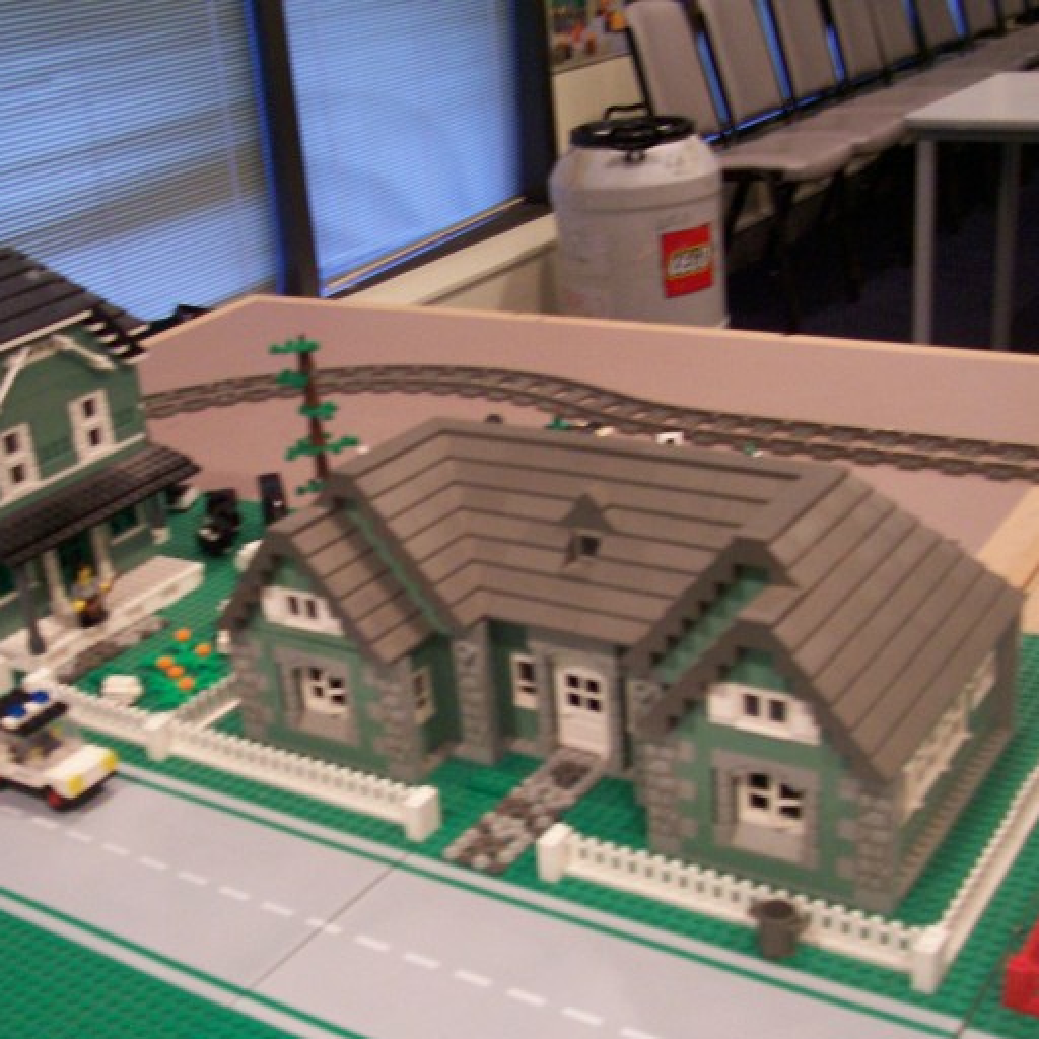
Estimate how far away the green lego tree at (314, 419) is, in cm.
104.5
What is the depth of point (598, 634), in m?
0.722
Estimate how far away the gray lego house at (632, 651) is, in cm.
79.4
